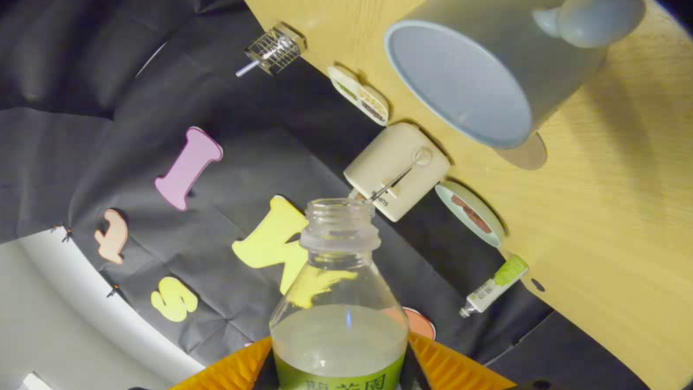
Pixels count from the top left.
1. Depth check: which is nearer the camera, the bottle at [339, 336] or the spot at pixel [144, 379]?
The bottle at [339, 336]
2. Estimate depth: the spot at pixel [344, 221]. In centimeters, please.
Approx. 10.3cm
3. Find the real distance, not the image one, between the bottle at [339, 336] and the spot at pixel [273, 159]. In centimeters, please.
Approx. 72.7cm
4. Is the spot at pixel [407, 198] more than 30cm from where the picture was taken? Answer yes or no.
Yes
5. Given 200cm, is the spot at pixel [466, 289] nearer the camera than that? Answer yes or no.
Yes
6. Does the camera see the spot at pixel [334, 10] from a shorter distance than the spot at pixel [514, 198]? Answer yes or no.
Yes
7. is the camera less than 40cm away from the spot at pixel [273, 159]
Answer yes or no.
No
8. How much is the distance from the spot at pixel [344, 221] to the spot at pixel [466, 289] in centimeters?
Approx. 84.9cm
